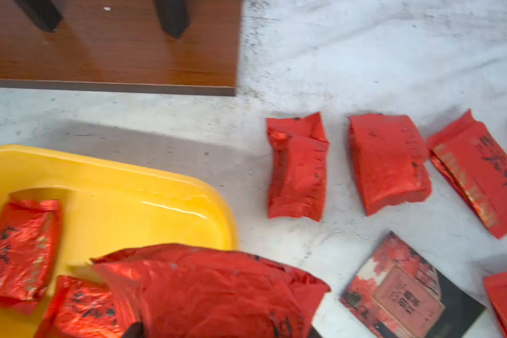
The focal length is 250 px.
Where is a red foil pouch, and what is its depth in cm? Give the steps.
Pixel: (388, 148)
Endpoints: (383, 115), (397, 204)
Apparent size = √((397 - 383)² + (204 - 115)²) = 90 px
Real size ≈ 8.2 cm
Distance = focal length · real size / apparent size = 250 · 8.2 / 90 = 22.8 cm
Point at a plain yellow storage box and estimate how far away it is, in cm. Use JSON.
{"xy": [129, 205], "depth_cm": 25.6}
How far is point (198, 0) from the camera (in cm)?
29.6
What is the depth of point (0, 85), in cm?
30.1
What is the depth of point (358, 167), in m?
0.238
